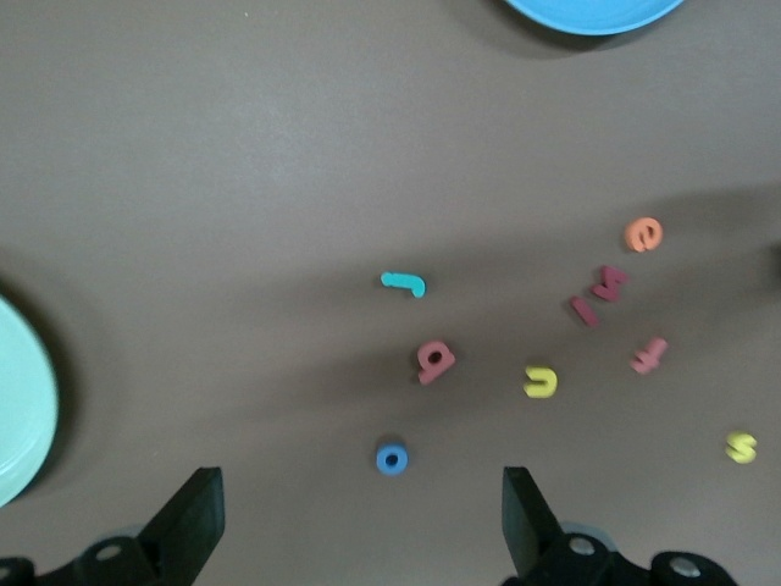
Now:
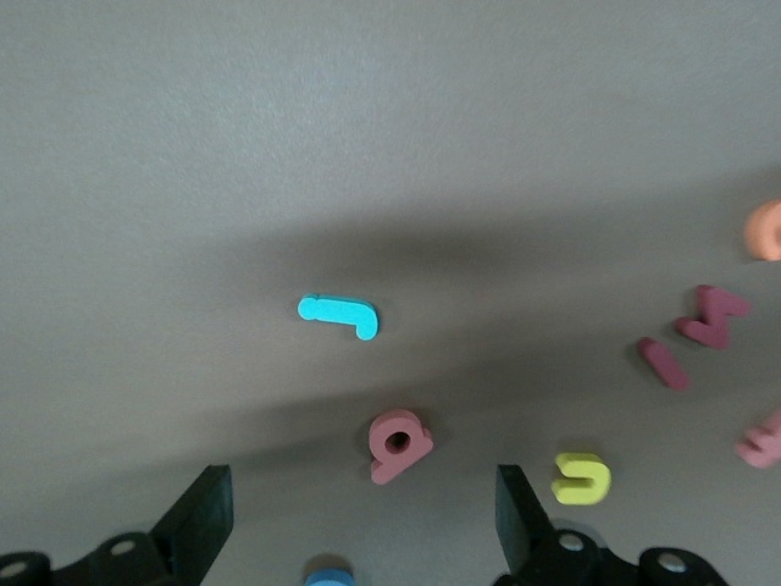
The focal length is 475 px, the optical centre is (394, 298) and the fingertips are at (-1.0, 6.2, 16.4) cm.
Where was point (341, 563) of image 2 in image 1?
[399, 437]
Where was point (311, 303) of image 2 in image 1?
[389, 276]
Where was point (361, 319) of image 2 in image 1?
[416, 285]
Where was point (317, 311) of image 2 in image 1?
[392, 281]
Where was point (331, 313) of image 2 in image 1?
[399, 281]
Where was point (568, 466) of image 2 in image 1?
[532, 373]
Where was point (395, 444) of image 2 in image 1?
[433, 359]
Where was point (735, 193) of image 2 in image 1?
[617, 215]
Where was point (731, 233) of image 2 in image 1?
[616, 237]
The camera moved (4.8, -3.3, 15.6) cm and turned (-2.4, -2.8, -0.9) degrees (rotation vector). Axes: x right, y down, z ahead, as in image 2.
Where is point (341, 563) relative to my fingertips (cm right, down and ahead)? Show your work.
Match in image 1: (399, 437)
Lens distortion: small
Corrected for the turn = (399, 437) rotated by (2.4, 2.8, 0.9) degrees = (420, 416)
Disparity in y = 416 - 563 = -147 px
Pixels from centre = 416 - 298 = 118 px
Depth = (focal length · move down - pixels from centre · move ahead) / disparity = (475 · (-3.3) - 118 · 15.6) / (-147) = (-1567.5 - 1840.8) / (-147) = -3408.3 / (-147) = 23.2 cm
Right of the camera ≈ -2.6 cm
Down from the camera ≈ 13.1 cm
From the fingertips = (right, down, depth) - fingertips = (-2.6, 13.1, 23.2) - (-1.0, 6.2, 16.4) = (-1.6, 6.9, 6.8) cm
Would closing now pinch that exact spot? no
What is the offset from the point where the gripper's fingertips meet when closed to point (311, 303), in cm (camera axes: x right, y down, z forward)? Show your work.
Match in image 1: (389, 276)
Lens distortion: small
Corrected for the turn = (389, 276) rotated by (2.4, 2.8, 0.9) degrees = (413, 256)
Disparity in x = 413 - 311 = 102 px
Pixels from centre = 413 - 394 = 19 px
Depth = (focal length · move right - pixels from centre · move ahead) / disparity = (475 · 4.8 - 19 · 15.6) / 102 = (2280 - 296.4) / 102 = 1983.6 / 102 = 19.4 cm
Right of the camera = (x - centre x) · depth / focal length = (311 - 394) · 19.4 / 475 = -3.4 cm
Down from the camera = (y - centre y) · depth / focal length = (303 - 298) · 19.4 / 475 = 0.2 cm
From the fingertips = (right, down, depth) - fingertips = (-3.4, 0.2, 19.4) - (-1.0, 6.2, 16.4) = (-2.4, -6.0, 3.0) cm
Would closing now pinch that exact spot? no
